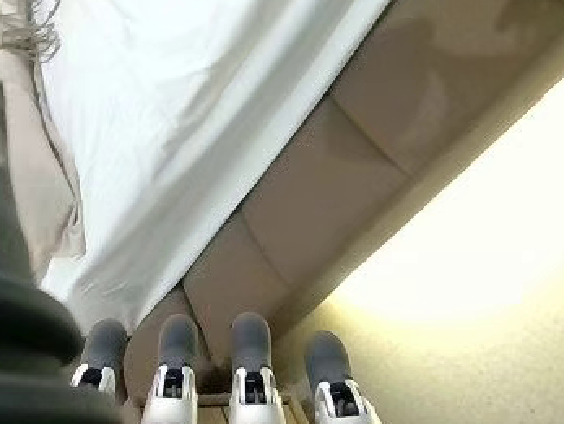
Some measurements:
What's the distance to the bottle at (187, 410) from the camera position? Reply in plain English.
This image doesn't seem to have a bottle in it.

